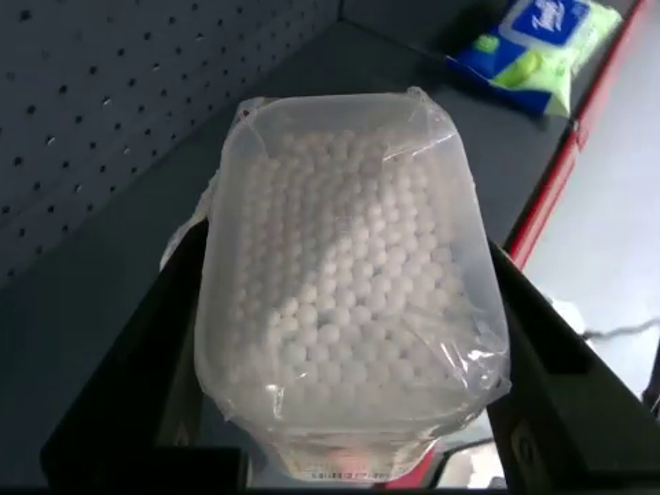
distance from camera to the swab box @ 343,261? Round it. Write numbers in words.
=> Four inches
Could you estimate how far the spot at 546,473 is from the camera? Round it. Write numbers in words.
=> Three inches
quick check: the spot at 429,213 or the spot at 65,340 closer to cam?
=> The spot at 429,213
